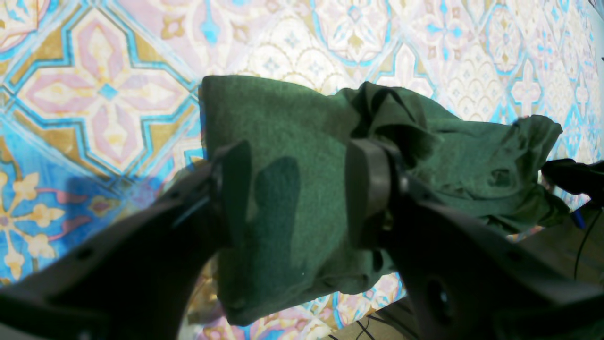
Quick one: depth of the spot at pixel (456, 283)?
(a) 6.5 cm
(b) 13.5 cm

a

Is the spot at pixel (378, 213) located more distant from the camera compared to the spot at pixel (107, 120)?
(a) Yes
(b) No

b

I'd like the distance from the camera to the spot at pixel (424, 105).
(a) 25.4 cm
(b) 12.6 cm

a

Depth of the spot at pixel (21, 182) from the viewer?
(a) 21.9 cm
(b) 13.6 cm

b

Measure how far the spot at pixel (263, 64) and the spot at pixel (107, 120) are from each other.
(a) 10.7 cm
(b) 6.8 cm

a

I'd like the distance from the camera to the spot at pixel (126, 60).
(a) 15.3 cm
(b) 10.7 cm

a

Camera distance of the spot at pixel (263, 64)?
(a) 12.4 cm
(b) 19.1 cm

b

